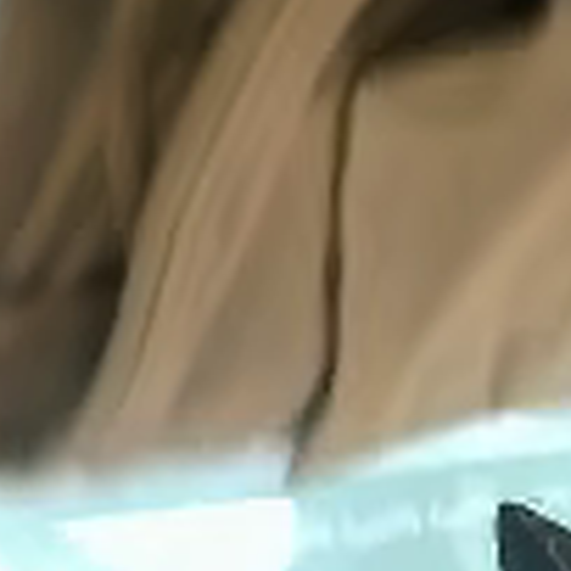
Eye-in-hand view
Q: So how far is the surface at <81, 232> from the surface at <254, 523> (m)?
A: I get 0.108 m.
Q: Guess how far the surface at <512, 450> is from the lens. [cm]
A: It's roughly 39.0 cm from the lens.
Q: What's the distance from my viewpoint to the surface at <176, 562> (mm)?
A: About 314 mm from the camera.
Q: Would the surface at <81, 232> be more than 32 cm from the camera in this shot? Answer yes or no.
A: No
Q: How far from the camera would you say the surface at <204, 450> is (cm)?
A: 30.2 cm or so.
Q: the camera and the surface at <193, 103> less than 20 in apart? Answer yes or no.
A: Yes
